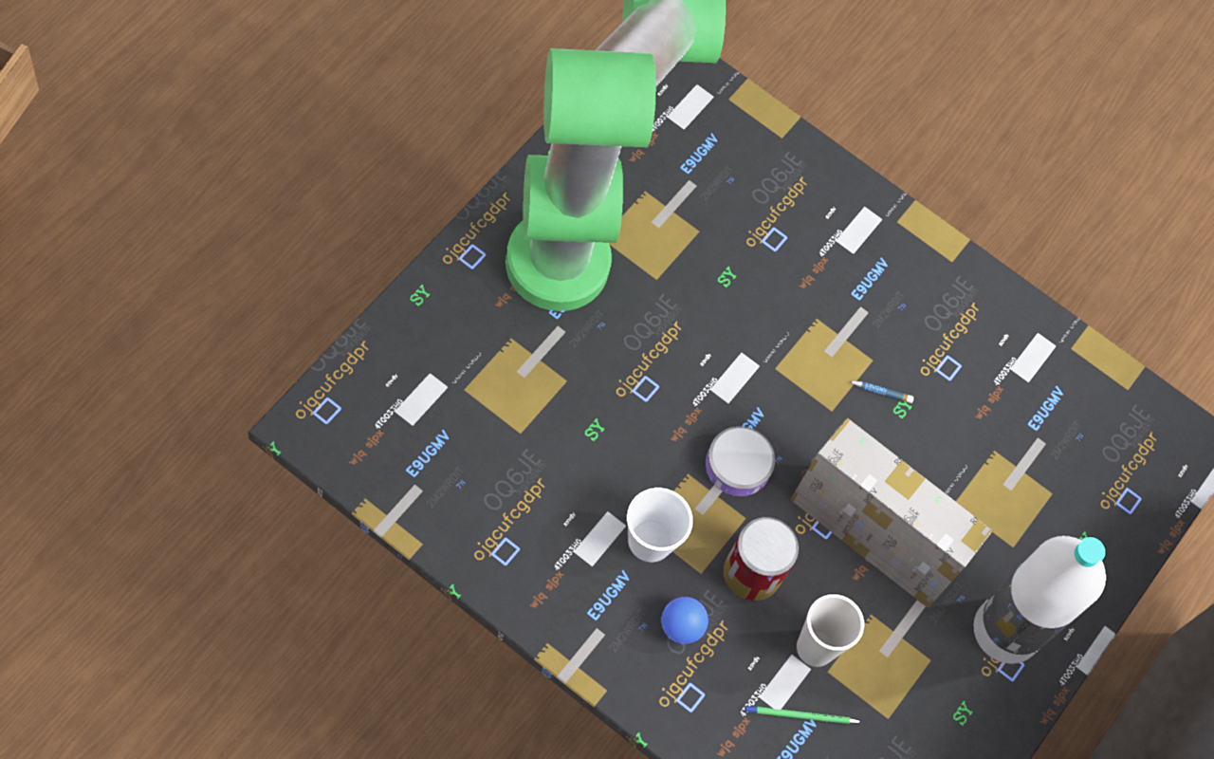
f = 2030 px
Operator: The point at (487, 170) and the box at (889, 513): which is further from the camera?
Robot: point at (487, 170)
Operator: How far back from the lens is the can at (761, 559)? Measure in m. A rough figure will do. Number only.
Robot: 2.4
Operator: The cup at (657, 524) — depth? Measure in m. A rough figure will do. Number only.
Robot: 2.6
